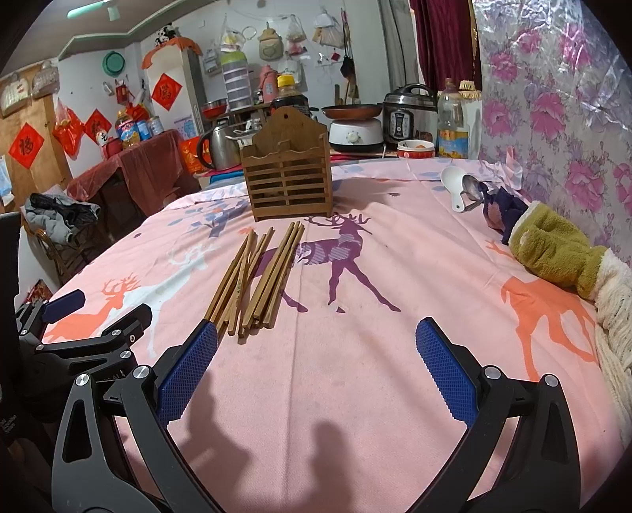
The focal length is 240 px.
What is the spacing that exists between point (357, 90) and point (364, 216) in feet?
6.706

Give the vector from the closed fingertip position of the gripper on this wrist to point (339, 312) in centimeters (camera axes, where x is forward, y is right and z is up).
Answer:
(10.6, 2.3, -2.3)

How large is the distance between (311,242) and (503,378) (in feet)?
1.030

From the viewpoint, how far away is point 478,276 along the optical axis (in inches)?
9.50

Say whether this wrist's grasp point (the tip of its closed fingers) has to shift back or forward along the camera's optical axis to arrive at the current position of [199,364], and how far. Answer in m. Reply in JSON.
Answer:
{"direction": "back", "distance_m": 0.043}

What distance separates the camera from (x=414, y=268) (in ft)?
0.910

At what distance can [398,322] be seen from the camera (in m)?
0.211

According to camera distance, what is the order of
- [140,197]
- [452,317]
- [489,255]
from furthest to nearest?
[140,197] → [489,255] → [452,317]

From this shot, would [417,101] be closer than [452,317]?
No

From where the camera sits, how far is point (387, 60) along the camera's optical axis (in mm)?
1584

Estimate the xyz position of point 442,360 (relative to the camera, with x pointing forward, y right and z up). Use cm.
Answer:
(8.1, 5.1, -4.3)

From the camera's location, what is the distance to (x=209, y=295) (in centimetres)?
28.4

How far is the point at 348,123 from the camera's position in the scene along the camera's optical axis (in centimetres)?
78.2

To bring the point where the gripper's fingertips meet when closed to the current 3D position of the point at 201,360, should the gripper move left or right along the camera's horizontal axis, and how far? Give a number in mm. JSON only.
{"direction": "left", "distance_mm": 50}

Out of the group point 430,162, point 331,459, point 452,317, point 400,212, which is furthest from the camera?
point 430,162

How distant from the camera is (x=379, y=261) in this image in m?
0.296

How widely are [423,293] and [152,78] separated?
118.16 inches

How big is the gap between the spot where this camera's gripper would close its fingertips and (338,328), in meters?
0.097

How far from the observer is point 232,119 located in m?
1.939

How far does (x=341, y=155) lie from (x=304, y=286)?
2.315 ft

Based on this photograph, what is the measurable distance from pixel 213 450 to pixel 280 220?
382 millimetres

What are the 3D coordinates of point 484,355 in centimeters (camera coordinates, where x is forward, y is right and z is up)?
(16.3, 14.9, -9.1)

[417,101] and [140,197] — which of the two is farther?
[140,197]

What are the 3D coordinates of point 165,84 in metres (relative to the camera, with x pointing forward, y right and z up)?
(1.693, -1.556, 1.737)

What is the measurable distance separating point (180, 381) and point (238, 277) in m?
0.246

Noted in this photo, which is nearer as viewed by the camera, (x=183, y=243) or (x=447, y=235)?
(x=447, y=235)

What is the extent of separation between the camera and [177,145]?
182.5cm
